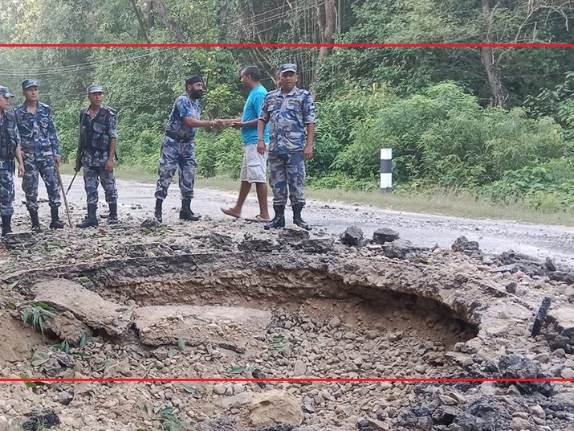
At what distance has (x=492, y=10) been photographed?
28.5 ft

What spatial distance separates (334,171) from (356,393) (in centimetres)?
303

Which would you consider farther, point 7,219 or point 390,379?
point 7,219

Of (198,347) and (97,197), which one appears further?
(97,197)

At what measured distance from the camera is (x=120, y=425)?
3.71 m

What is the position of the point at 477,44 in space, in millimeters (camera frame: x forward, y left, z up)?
(6528, -1793, 1608)

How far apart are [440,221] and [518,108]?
1786mm

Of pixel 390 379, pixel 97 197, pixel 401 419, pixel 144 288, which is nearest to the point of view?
pixel 401 419

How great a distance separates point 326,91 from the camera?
623 centimetres

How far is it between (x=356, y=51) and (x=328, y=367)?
2.69 m

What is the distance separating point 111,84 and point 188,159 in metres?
1.33

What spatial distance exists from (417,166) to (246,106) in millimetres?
1736

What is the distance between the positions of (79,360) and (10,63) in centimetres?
250

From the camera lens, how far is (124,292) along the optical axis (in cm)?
579

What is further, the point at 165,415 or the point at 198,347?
the point at 198,347

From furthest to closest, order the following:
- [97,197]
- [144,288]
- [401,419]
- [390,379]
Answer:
[97,197]
[144,288]
[390,379]
[401,419]

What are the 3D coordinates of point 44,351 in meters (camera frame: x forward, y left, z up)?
(4.64, 1.62, -0.91)

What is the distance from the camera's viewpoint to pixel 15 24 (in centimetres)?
1395

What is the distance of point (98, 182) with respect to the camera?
22.2 ft

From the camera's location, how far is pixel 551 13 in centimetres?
927

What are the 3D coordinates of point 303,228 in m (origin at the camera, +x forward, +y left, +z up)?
(6.94, -0.17, -0.13)

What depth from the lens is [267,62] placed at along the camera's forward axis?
5954 mm

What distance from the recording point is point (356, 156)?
22.0ft
